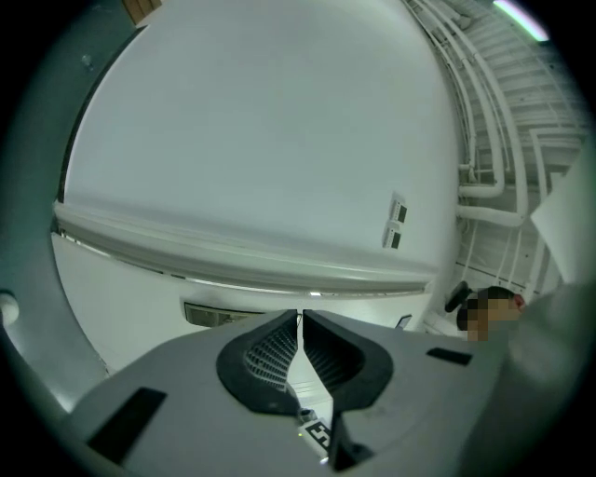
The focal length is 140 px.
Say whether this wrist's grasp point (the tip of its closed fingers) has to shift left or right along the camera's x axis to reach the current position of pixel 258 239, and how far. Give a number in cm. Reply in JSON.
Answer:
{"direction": "left", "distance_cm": 12.6}

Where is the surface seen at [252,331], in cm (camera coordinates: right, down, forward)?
(-2.8, 5.3, 6.7)

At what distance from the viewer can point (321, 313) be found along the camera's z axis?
92 millimetres

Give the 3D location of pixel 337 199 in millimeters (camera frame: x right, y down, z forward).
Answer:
(101, -111, 404)

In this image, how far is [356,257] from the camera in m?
0.459

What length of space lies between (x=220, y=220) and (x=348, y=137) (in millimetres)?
451

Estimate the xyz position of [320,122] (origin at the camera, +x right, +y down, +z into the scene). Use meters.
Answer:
(0.050, -0.339, 0.344)

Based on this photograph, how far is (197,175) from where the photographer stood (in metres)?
0.282

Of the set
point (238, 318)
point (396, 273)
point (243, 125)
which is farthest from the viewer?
point (396, 273)

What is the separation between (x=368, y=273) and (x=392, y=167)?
41.4cm

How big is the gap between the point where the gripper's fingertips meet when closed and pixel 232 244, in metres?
0.287

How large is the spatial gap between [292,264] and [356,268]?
0.224 m

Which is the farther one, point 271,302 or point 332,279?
point 332,279

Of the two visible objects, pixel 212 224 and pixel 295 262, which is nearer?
pixel 212 224

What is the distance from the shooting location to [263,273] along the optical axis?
1.193 feet

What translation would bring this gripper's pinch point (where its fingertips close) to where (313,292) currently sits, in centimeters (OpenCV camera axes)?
(2.1, 11.2, 29.4)

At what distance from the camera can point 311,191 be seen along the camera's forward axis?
376 mm

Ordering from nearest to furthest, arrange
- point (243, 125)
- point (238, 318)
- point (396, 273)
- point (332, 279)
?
point (243, 125) < point (238, 318) < point (332, 279) < point (396, 273)

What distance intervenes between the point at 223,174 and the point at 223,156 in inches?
1.81

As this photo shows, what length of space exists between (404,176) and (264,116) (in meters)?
0.552

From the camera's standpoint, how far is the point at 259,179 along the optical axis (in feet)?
1.084

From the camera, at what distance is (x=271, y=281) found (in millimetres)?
373

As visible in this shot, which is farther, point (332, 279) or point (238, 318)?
point (332, 279)

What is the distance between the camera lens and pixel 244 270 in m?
0.347

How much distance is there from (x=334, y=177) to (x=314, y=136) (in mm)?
134

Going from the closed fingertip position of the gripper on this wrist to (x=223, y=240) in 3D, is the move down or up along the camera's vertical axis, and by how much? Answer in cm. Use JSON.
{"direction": "up", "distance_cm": 4.4}

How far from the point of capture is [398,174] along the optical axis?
0.464 meters
